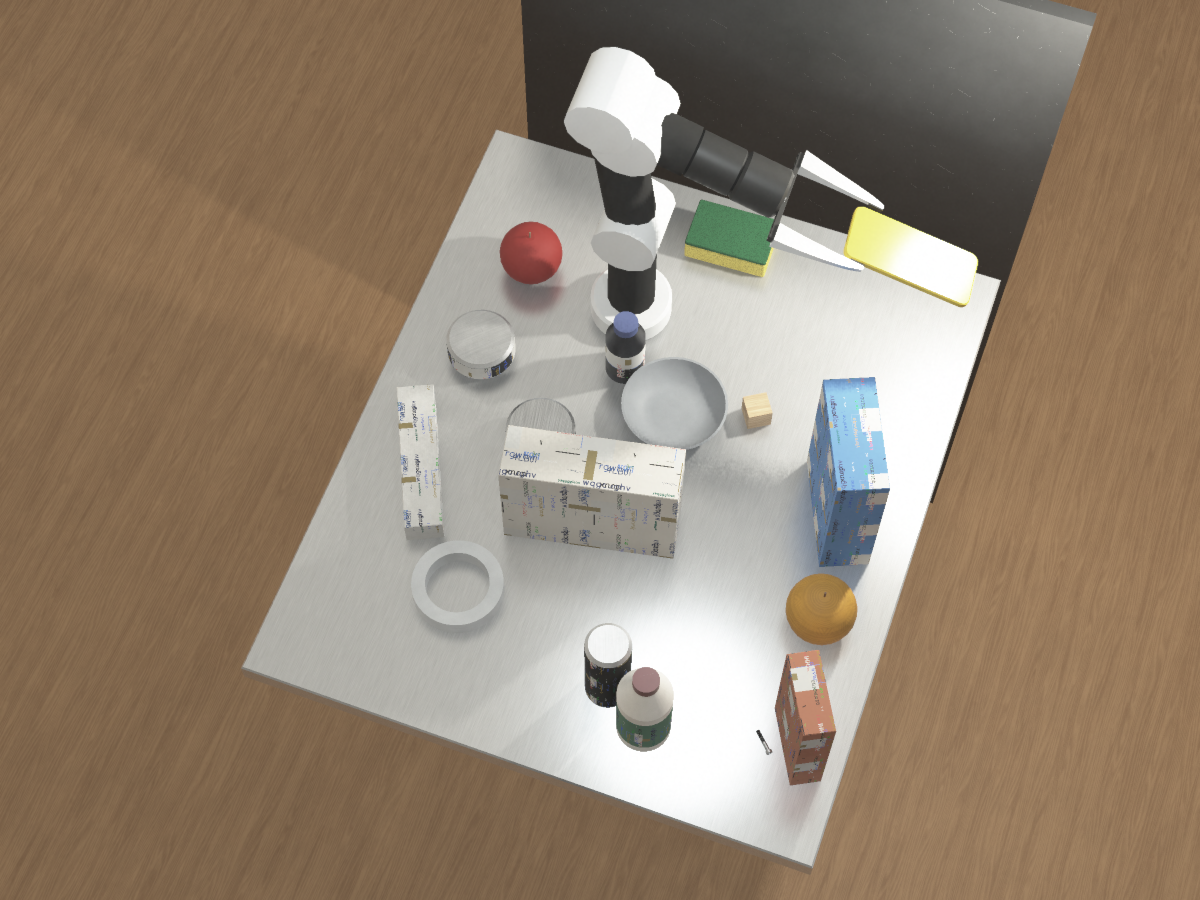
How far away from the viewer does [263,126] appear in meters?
3.821

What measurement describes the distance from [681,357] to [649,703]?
19.67 inches

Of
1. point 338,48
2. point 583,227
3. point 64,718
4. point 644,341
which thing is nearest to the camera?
point 644,341

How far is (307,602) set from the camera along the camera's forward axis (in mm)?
2396

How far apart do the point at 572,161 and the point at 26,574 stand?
130.7 centimetres

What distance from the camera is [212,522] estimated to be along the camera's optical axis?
11.298 feet

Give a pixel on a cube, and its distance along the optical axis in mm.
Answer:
(757, 410), 2480 mm

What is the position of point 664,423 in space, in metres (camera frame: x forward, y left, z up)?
(2.501, -0.079, 0.033)

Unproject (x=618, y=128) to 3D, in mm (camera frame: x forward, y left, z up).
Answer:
(2178, -20, 345)

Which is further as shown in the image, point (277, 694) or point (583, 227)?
point (277, 694)

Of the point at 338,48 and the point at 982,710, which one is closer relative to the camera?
the point at 982,710

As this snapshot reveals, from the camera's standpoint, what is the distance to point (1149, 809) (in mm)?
3215

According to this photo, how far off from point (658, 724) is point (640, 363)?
48.7 centimetres

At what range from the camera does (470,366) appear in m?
2.506

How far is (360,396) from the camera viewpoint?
3556mm

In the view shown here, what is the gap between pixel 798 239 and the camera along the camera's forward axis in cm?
223.8

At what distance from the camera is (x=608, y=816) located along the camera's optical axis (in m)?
3.209

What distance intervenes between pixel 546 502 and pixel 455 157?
158.7cm

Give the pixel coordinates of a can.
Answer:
[606,662]
